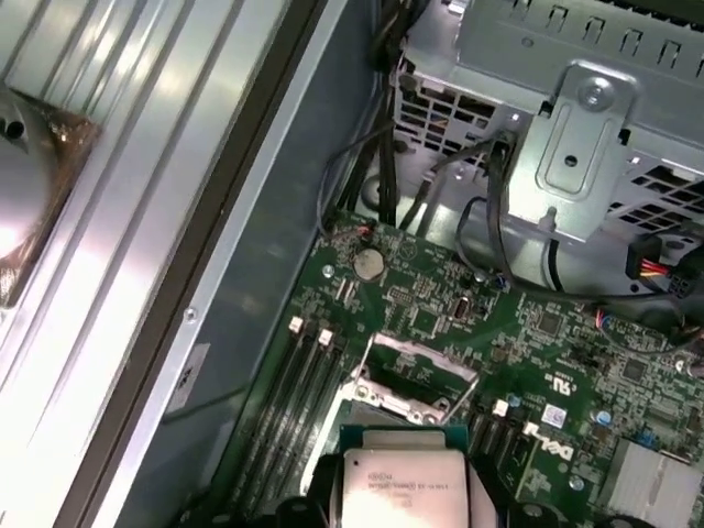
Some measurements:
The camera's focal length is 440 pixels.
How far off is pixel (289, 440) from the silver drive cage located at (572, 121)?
9.7 in.
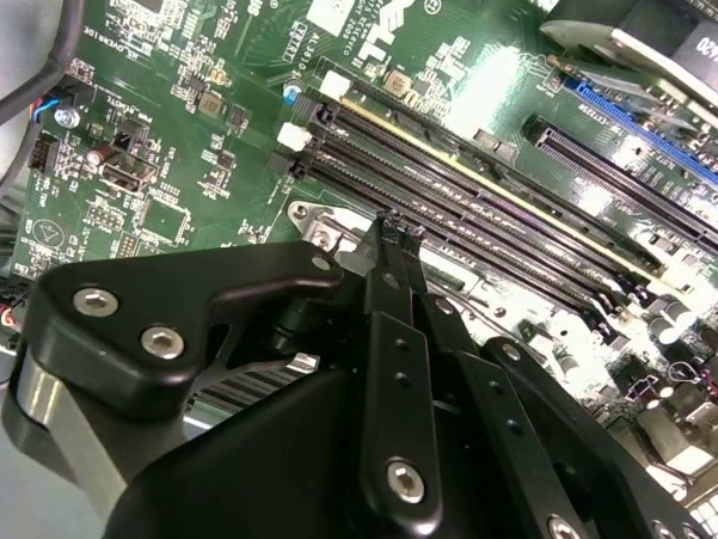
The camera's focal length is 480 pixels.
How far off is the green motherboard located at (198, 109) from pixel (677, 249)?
7.4 in.
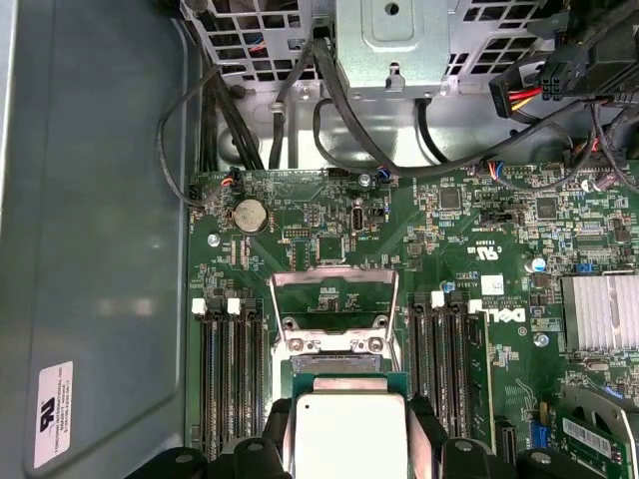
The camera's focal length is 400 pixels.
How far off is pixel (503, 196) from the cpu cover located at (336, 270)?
4.4 in.
